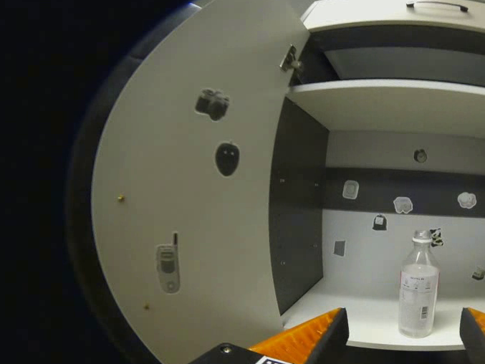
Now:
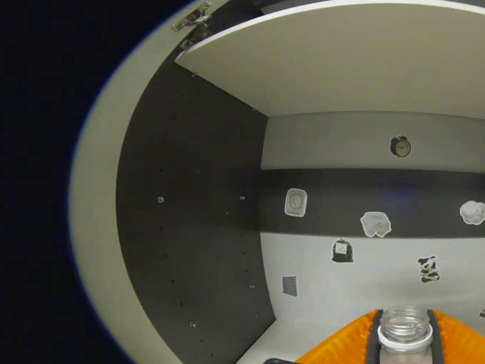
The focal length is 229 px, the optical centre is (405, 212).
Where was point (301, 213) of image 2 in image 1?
[354, 196]
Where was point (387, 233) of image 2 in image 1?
[410, 211]
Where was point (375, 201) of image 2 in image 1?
[403, 191]
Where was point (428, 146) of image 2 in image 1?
[438, 156]
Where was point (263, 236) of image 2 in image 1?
[324, 211]
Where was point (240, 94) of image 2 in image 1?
[315, 117]
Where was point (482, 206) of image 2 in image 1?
[472, 196]
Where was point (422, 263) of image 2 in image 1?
[432, 232]
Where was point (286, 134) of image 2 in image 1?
[343, 143]
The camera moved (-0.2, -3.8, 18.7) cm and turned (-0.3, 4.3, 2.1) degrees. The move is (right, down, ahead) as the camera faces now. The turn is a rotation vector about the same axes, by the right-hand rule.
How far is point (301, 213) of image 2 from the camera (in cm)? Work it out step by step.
Same point in image 1: (354, 196)
Lens distortion: too large to triangulate
Depth by eye ≈ 32.1 cm
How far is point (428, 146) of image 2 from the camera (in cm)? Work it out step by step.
Same point in image 1: (438, 156)
Lens distortion: too large to triangulate
Depth by eye ≈ 33.5 cm
